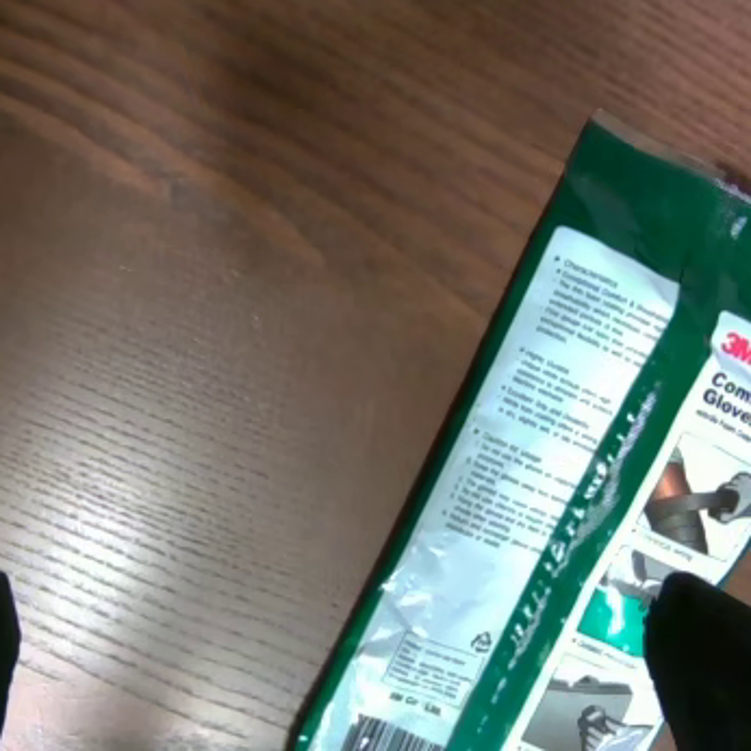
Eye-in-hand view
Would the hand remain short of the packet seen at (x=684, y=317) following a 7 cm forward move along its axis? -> Yep.
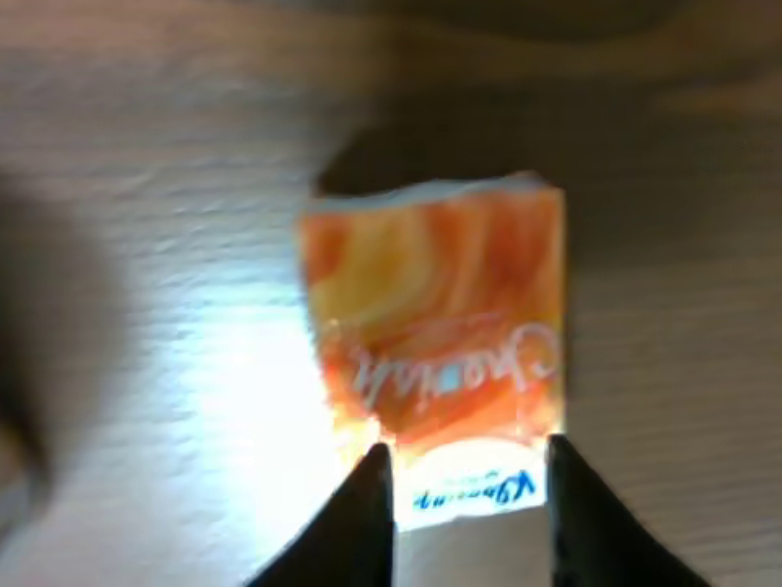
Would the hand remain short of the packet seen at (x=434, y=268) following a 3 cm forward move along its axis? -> Nope.
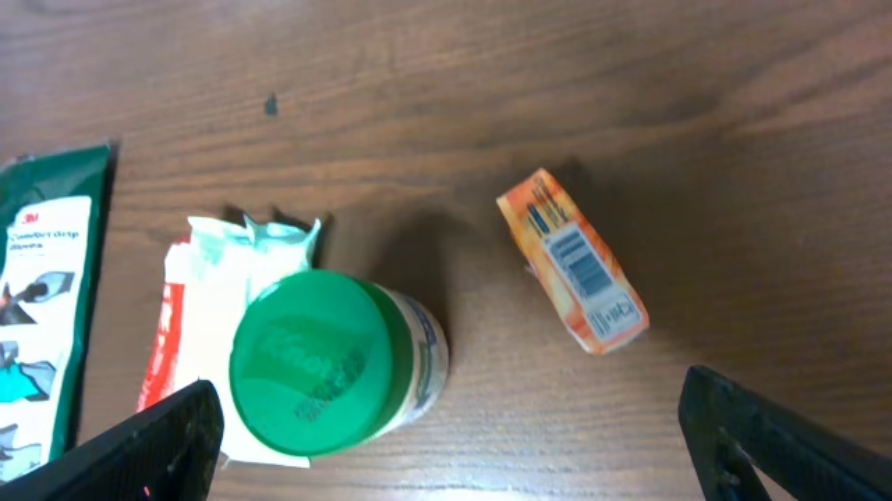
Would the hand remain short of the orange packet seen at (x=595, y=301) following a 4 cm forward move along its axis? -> Yep.
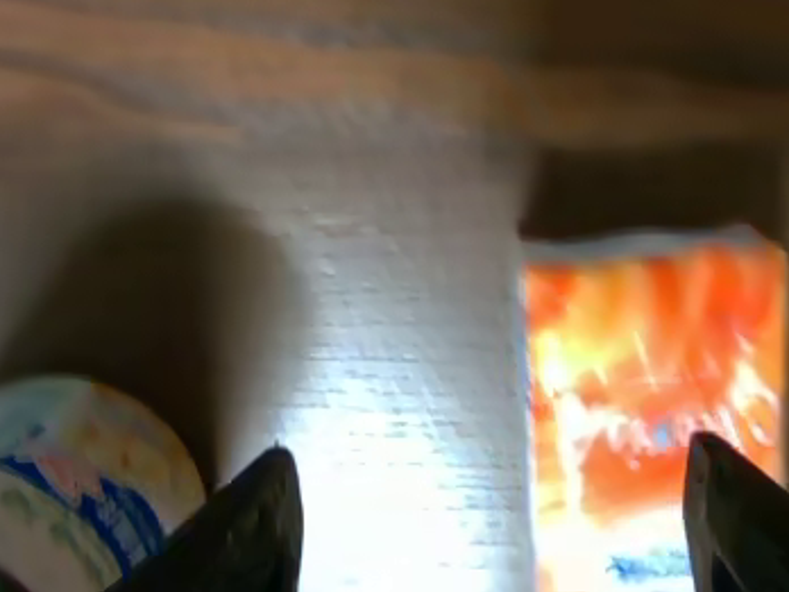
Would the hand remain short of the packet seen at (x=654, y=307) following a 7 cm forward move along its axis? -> Nope.
